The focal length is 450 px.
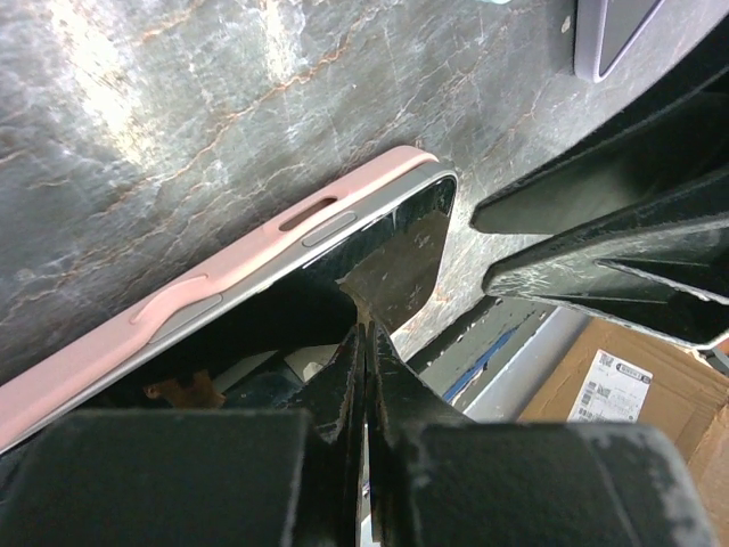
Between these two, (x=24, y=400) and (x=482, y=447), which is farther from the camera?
(x=24, y=400)

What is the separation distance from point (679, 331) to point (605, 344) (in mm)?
553

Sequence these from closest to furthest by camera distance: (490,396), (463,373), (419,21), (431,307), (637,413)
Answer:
(419,21), (431,307), (463,373), (490,396), (637,413)

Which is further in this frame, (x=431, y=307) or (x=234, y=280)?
(x=431, y=307)

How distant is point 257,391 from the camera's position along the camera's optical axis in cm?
12.5

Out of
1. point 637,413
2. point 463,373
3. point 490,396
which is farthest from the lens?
point 637,413

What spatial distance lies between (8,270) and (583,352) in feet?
2.268

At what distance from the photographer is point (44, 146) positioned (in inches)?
2.88

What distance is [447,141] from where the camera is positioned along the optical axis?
163 millimetres

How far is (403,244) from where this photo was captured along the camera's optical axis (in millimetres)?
139

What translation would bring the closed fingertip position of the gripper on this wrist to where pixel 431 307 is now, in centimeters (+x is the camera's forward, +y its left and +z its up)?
(7.5, -3.2, 0.3)

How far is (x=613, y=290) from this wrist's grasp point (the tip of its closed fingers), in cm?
8.8

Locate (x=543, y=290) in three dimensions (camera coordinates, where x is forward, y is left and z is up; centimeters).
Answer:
(15.5, -6.0, -0.5)

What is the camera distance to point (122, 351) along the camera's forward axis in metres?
0.087

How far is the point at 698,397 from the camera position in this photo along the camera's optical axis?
58.7 cm

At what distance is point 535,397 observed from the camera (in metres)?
0.617

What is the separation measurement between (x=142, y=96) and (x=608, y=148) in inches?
5.51

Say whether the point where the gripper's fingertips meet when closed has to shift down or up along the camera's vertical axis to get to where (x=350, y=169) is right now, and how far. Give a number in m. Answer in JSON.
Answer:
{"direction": "up", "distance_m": 0.050}

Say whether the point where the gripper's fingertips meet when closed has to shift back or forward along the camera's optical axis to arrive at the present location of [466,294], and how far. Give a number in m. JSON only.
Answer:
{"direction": "forward", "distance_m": 0.105}

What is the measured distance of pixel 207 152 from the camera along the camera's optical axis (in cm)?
9.5

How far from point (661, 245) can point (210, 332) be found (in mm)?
131

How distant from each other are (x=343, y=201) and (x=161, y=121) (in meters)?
0.049

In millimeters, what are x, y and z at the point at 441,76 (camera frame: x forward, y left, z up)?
(142, -23, 63)

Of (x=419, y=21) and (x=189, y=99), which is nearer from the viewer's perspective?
(x=189, y=99)

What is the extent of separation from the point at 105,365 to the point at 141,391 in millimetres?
13

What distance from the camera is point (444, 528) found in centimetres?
2.9

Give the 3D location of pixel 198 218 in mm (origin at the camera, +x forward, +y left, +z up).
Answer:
(102, 39, 13)
